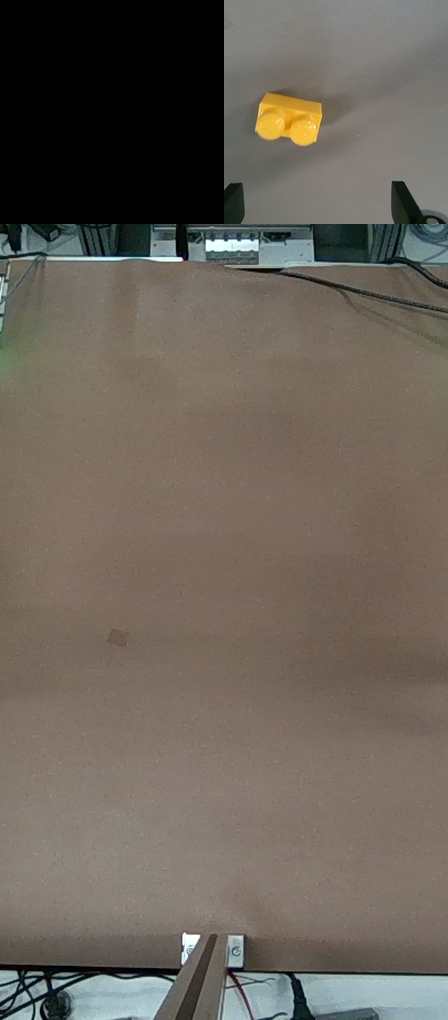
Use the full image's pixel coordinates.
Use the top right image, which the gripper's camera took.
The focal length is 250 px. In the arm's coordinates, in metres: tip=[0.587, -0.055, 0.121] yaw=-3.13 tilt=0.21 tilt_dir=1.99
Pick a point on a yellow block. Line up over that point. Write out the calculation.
Yellow block: pixel (288, 120)
Where the gripper would land: (316, 133)
Offset right in the image: about -0.027 m
Offset up in the image: about 0.008 m
Image right, in the arm's axes = (cos(yaw), sin(yaw)) = (cos(-3.13), sin(-3.13)) = (-1.000, -0.012)
Image up, in the arm's axes = (-sin(yaw), cos(yaw)) = (0.012, -1.000)
Move = offset right * image right + offset up * image up = -0.027 * (-1.000, -0.012) + 0.008 * (0.012, -1.000) = (0.027, -0.008) m
Target = tip + move = (0.587, -0.055) + (0.027, -0.008) = (0.614, -0.063) m
Distance to move = sqrt(0.027^2 + (-0.008)^2) = 0.028 m
Lined up to begin with (within 0.02 m)? 0.028 >= 0.02, so no
